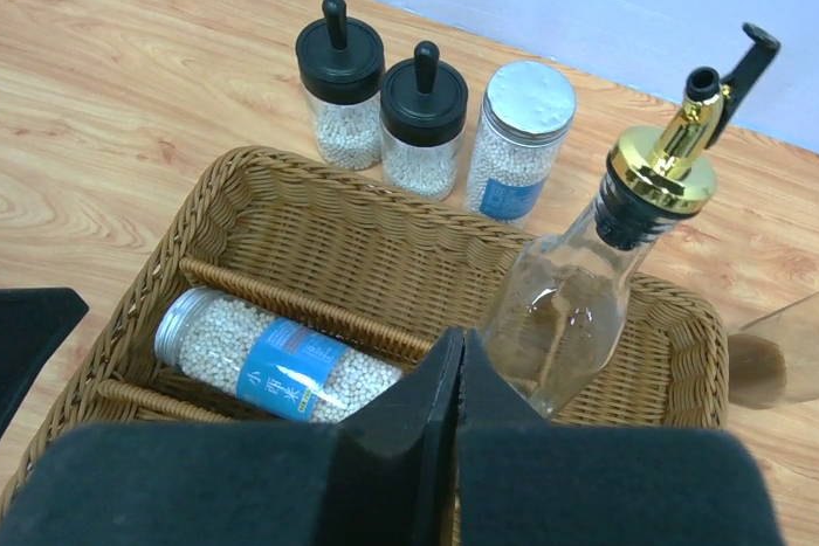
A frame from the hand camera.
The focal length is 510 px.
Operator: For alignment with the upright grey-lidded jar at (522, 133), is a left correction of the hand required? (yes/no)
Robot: No.
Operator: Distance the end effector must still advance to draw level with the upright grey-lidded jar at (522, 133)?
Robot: 181 millimetres.
